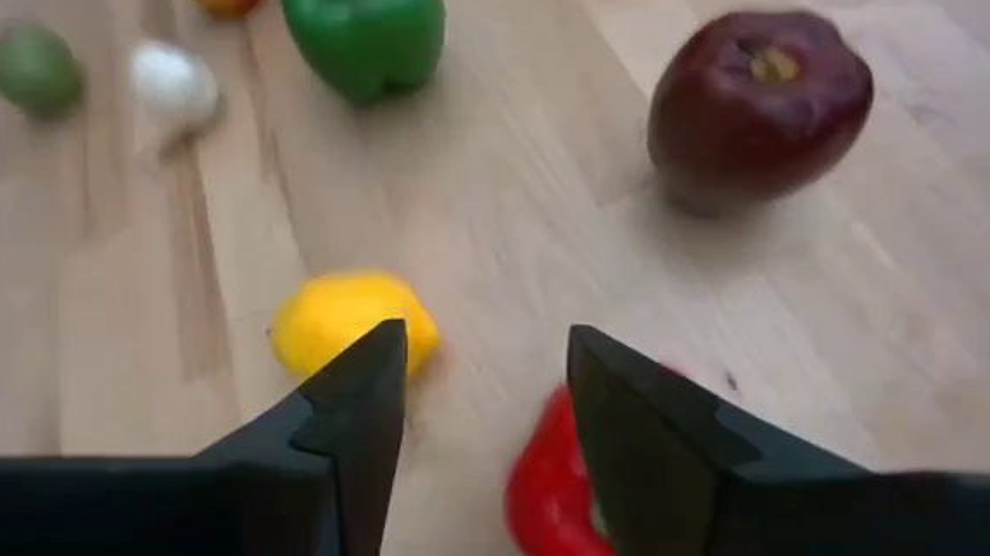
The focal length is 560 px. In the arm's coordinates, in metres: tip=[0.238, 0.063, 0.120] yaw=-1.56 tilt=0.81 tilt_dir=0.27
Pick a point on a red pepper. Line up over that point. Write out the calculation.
Red pepper: pixel (550, 503)
Going straight down, the gripper lands at: (550, 421)
Offset right in the image ~ 0.004 m
Offset up in the image ~ -0.029 m
Image right, in the arm's axes = (cos(yaw), sin(yaw)) = (cos(-1.56), sin(-1.56)) = (0.011, -1.000)
Image up, in the arm's axes = (-sin(yaw), cos(yaw)) = (1.000, 0.011)
Move = offset right * image right + offset up * image up = 0.004 * (0.011, -1.000) + (-0.029) * (1.000, 0.011) = (-0.029, -0.004) m
New position = tip + move = (0.238, 0.063) + (-0.029, -0.004) = (0.209, 0.059) m
Length of the move = sqrt((-0.029)**2 + (-0.004)**2) = 0.029 m
Lined up before the move (within 0.02 m)? 0.029 >= 0.02, so no
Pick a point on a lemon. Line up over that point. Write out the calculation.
Lemon: pixel (342, 303)
Going straight down, the gripper lands at: (550, 421)
Offset right in the image ~ -0.072 m
Offset up in the image ~ 0.041 m
Image right, in the arm's axes = (cos(yaw), sin(yaw)) = (cos(-1.56), sin(-1.56)) = (0.011, -1.000)
Image up, in the arm's axes = (-sin(yaw), cos(yaw)) = (1.000, 0.011)
Move = offset right * image right + offset up * image up = -0.072 * (0.011, -1.000) + 0.041 * (1.000, 0.011) = (0.040, 0.072) m
New position = tip + move = (0.238, 0.063) + (0.040, 0.072) = (0.278, 0.135) m
Length of the move = sqrt(0.040**2 + 0.072**2) = 0.082 m
Lined up before the move (within 0.02 m)? 0.082 >= 0.02, so no
